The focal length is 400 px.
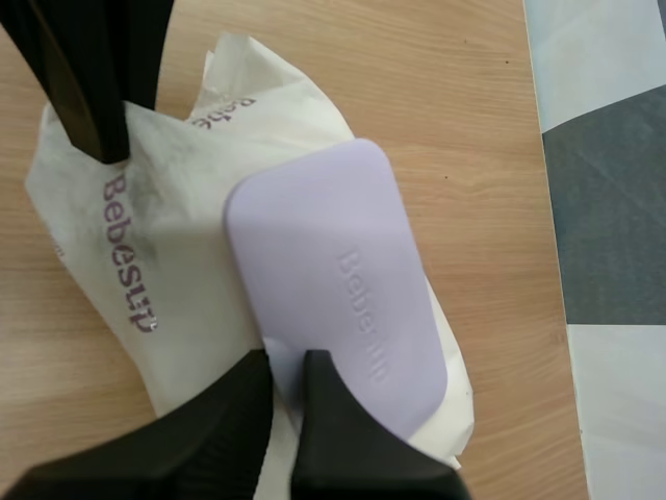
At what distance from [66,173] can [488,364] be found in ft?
0.831

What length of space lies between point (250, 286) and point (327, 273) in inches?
0.92

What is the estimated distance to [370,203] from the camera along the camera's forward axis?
0.130m

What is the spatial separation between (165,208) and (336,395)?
68 mm

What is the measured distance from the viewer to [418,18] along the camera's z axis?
0.280 meters

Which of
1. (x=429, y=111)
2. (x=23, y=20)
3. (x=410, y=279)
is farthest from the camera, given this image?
(x=429, y=111)

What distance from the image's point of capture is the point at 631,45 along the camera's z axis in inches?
10.71

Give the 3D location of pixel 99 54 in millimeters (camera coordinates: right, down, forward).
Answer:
(-56, -48, 95)

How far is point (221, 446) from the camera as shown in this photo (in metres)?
0.068

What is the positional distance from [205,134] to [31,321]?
0.115 metres

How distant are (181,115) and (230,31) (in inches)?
2.27

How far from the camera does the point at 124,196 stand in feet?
0.379

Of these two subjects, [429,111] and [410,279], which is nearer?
[410,279]

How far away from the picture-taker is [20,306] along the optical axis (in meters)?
0.162

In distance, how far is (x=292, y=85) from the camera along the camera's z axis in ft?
0.489

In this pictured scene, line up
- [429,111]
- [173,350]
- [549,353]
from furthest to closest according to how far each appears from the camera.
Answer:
1. [549,353]
2. [429,111]
3. [173,350]

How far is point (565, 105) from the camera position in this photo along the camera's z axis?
1.015 ft

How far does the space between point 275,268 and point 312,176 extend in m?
0.030

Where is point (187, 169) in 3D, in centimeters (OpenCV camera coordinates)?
(-4.1, -2.3, 11.1)

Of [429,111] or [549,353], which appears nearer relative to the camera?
[429,111]

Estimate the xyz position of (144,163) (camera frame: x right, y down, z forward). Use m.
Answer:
(-0.054, -0.026, 0.113)

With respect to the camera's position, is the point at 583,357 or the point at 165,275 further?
the point at 583,357

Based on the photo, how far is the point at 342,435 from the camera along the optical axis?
63 mm
